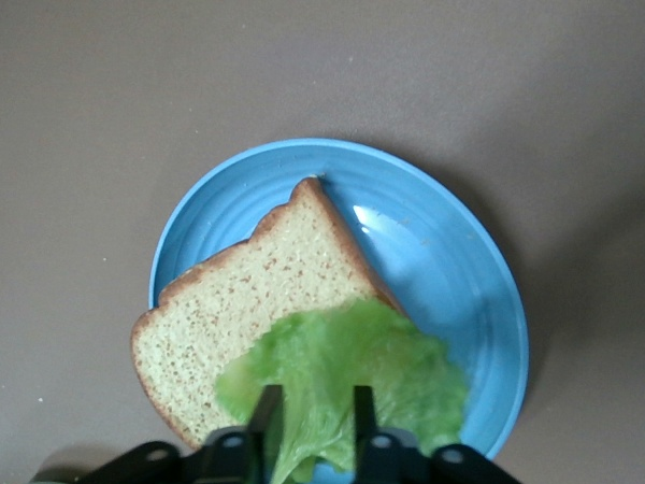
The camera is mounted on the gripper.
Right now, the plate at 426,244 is 9 centimeters from the gripper tips.
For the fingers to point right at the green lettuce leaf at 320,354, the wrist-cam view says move up.
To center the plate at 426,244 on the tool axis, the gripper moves 5 centimeters to the right and 6 centimeters up.
